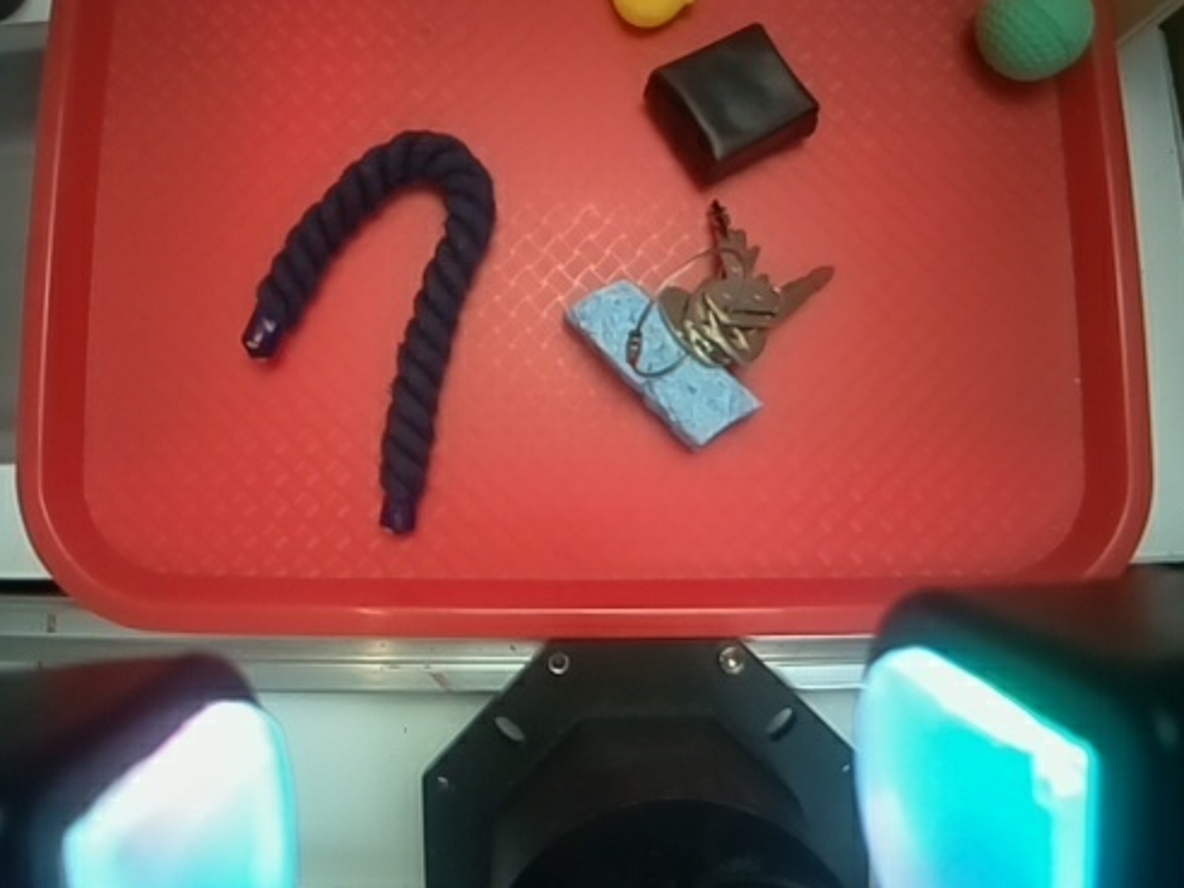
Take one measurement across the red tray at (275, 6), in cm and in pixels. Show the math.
Real size ~ 41.1 cm
Opposite edges: (32, 237), (1132, 237)
Apparent size = 1132 - 32 = 1100 px
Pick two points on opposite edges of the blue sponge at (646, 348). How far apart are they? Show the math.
Real size ~ 6.4 cm
Opposite edges: (592, 294), (725, 427)
Apparent size = sqrt((725 - 592)**2 + (427 - 294)**2) = 188 px
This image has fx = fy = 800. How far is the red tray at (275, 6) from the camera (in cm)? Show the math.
Distance from the camera = focal length * real size / apparent size = 800 * 41.1 / 1100 = 29.9 cm
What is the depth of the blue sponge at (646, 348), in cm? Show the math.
Distance from the camera = focal length * real size / apparent size = 800 * 6.4 / 188 = 27.2 cm
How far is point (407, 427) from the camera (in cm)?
28.2
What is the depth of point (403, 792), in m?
0.281
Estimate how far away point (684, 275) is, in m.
0.296
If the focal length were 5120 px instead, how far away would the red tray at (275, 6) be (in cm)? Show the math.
Distance from the camera = focal length * real size / apparent size = 5120 * 41.1 / 1100 = 191.3 cm
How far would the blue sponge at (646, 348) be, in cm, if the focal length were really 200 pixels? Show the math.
Distance from the camera = focal length * real size / apparent size = 200 * 6.4 / 188 = 6.8 cm
